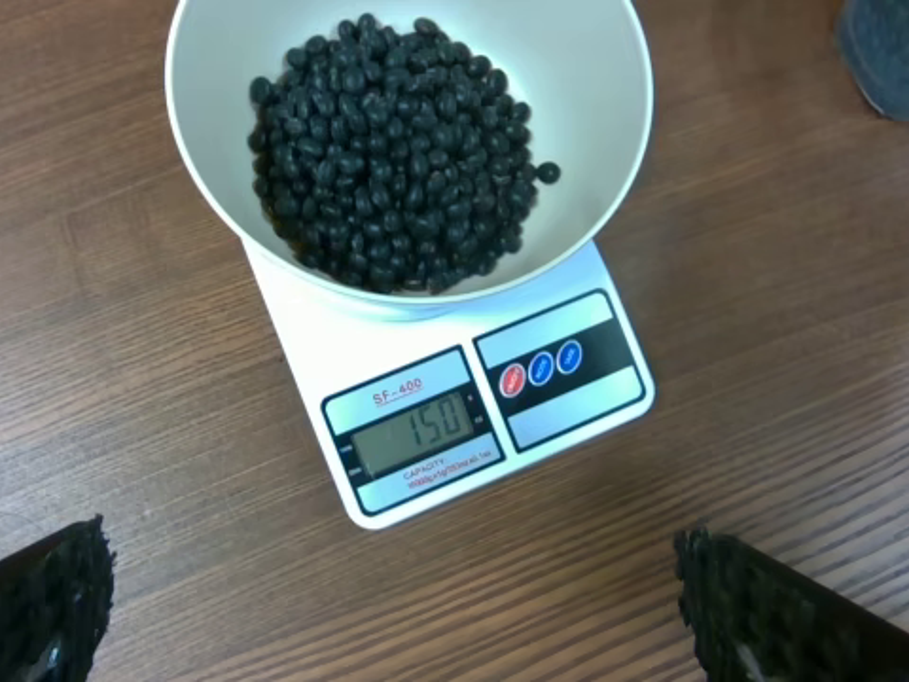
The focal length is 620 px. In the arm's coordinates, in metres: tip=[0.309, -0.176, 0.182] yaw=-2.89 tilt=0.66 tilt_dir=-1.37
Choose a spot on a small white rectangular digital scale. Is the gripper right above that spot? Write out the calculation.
Small white rectangular digital scale: pixel (449, 396)
Where the gripper would land: (390, 502)
Gap right in the image ≈ 0.025 m
Gap up in the image ≈ 0.045 m
Image right, in the arm's axes = (cos(yaw), sin(yaw)) = (cos(-2.89), sin(-2.89)) = (-0.969, -0.249)
Image up, in the arm's axes = (-sin(yaw), cos(yaw)) = (0.249, -0.969)
Move = gap right × image right + gap up × image up = 0.025 × (-0.969, -0.249) + 0.045 × (0.249, -0.969) = (-0.013, -0.050) m
Target = tip + move = (0.309, -0.176) + (-0.013, -0.050) = (0.296, -0.226) m
Length of the move = √((-0.013)² + (-0.050)²) = 0.052 m
Lined up (within 0.02 m)? 0.052 ≥ 0.02, so no
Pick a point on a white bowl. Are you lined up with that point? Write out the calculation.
White bowl: pixel (567, 48)
Where the gripper would land: (390, 502)
Gap right in the image ≈ 0.068 m
Gap up in the image ≈ 0.184 m
Image right, in the arm's axes = (cos(yaw), sin(yaw)) = (cos(-2.89), sin(-2.89)) = (-0.969, -0.249)
Image up, in the arm's axes = (-sin(yaw), cos(yaw)) = (0.249, -0.969)
Move = gap right × image right + gap up × image up = 0.068 × (-0.969, -0.249) + 0.184 × (0.249, -0.969) = (-0.020, -0.195) m
Target = tip + move = (0.309, -0.176) + (-0.020, -0.195) = (0.289, -0.371) m
Length of the move = √((-0.020)² + (-0.195)²) = 0.196 m
Lined up (within 0.02 m)? 0.196 ≥ 0.02, so no
